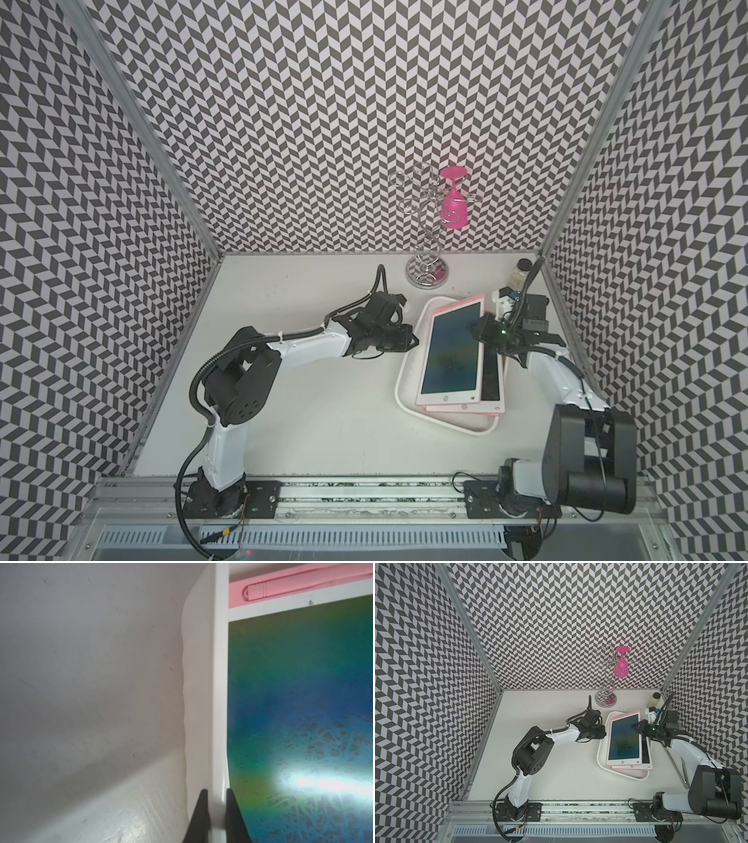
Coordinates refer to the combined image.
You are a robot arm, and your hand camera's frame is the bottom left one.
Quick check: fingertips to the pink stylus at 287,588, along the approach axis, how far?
66 millimeters
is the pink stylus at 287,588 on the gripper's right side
Yep
